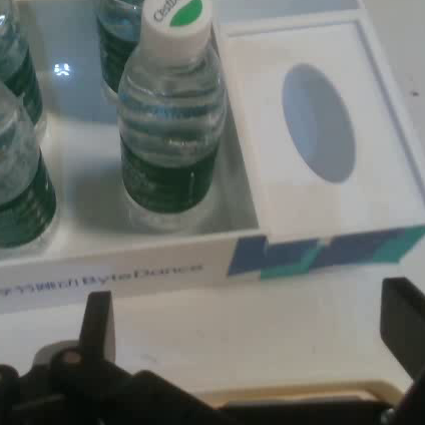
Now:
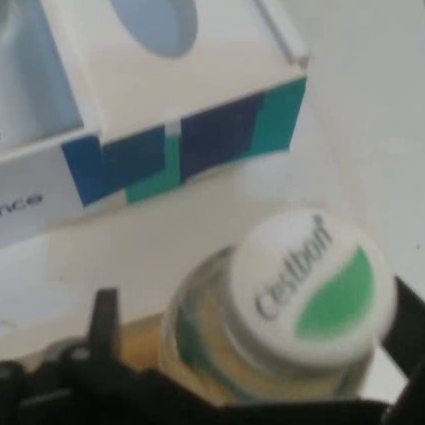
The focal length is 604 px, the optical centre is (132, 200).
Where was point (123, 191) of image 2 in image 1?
[259, 271]
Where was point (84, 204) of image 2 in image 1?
[227, 275]
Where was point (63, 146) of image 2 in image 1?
[239, 239]
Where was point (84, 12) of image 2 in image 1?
[265, 127]
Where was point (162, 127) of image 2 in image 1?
[317, 240]
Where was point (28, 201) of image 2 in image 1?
[191, 268]
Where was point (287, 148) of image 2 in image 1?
[397, 262]
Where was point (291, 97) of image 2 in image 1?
[420, 233]
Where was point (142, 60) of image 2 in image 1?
[308, 179]
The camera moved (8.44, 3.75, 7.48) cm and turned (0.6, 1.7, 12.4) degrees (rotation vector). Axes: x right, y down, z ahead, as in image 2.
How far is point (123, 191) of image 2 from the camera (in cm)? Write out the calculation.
In image 1: (259, 271)
Lens distortion: small
With the camera's turn undone = (259, 271) rotated by (-0.6, -1.7, -12.4) degrees = (254, 250)
Disparity in x = 254 − 123 = 131 px
Pixels from centre = 254 − 132 = 122 px
Depth = (focal length × move right − pixels from centre × move ahead) / disparity = (604 × 8.44 − 122 × 7.48) / 131 = (5097.76 − 912.56) / 131 = 4185.2 / 131 = 31.9 cm
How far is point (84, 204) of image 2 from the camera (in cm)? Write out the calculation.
In image 1: (227, 275)
Lens distortion: small
With the camera's turn undone = (227, 275) rotated by (-0.6, -1.7, -12.4) degrees = (223, 261)
Disparity in x = 223 − 84 = 139 px
Pixels from centre = 223 − 132 = 91 px
Depth = (focal length × move right − pixels from centre × move ahead) / disparity = (604 × 8.44 − 91 × 7.48) / 139 = (5097.76 − 680.68) / 139 = 4417.08 / 139 = 31.8 cm
